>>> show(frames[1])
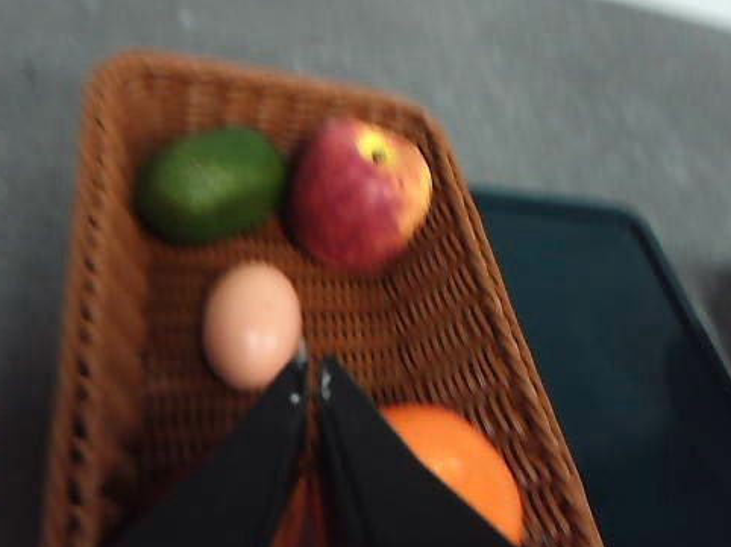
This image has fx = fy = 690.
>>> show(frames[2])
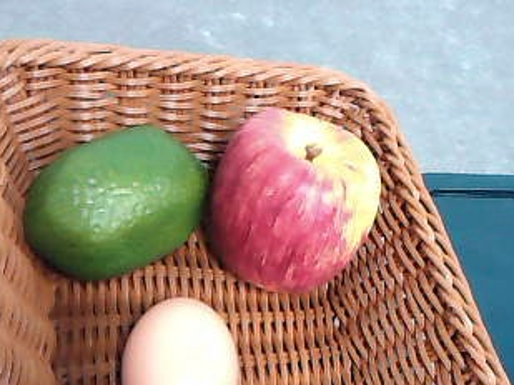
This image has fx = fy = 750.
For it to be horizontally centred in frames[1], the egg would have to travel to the right.
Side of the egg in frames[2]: left.
